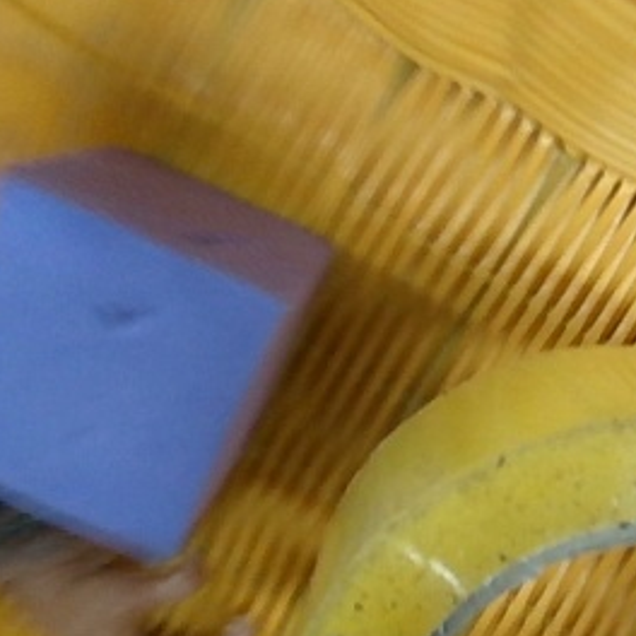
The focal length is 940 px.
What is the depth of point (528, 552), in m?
0.122
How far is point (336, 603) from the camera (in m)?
0.124
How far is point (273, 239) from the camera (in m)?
0.207
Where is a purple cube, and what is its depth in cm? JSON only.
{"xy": [126, 304], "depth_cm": 17.5}
